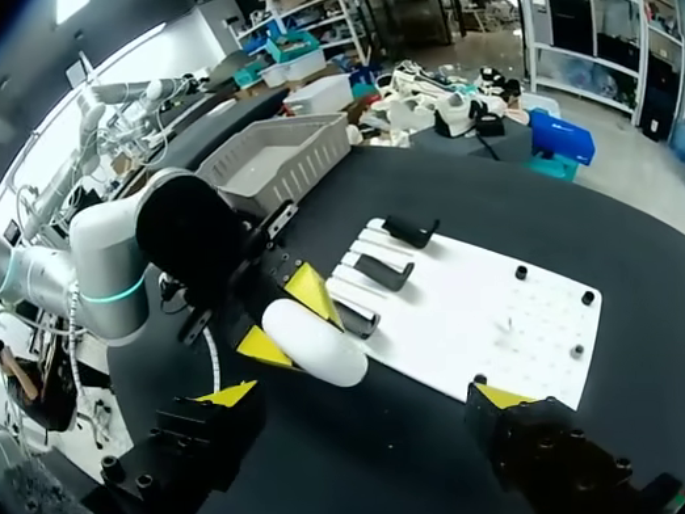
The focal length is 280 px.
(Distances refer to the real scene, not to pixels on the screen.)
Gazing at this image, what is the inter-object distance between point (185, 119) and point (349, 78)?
213.3 centimetres

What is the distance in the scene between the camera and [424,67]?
2.964 m

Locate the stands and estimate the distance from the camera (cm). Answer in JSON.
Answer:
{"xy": [381, 272], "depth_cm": 27.9}

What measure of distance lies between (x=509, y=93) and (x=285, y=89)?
1100 millimetres

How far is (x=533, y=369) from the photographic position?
0.186 metres

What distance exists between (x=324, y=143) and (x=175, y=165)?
1079 millimetres

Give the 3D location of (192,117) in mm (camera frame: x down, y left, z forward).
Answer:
(-1902, 2024, 2969)

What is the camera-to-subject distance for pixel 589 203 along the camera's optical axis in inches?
10.40

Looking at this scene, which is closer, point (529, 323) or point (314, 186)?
point (529, 323)

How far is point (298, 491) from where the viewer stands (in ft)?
0.643

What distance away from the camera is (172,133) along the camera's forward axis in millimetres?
2346

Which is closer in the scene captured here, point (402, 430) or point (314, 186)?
point (402, 430)

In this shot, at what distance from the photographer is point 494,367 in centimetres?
20.2

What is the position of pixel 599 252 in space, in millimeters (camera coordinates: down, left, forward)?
(-16, -301, 223)

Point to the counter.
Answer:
(656, 285)

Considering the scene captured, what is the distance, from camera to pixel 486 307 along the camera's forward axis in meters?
0.239

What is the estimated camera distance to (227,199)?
0.500 meters

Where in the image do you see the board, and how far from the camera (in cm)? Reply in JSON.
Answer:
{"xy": [492, 329], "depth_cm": 22.3}

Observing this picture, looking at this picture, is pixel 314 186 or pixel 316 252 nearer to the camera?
pixel 316 252

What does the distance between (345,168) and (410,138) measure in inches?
14.34
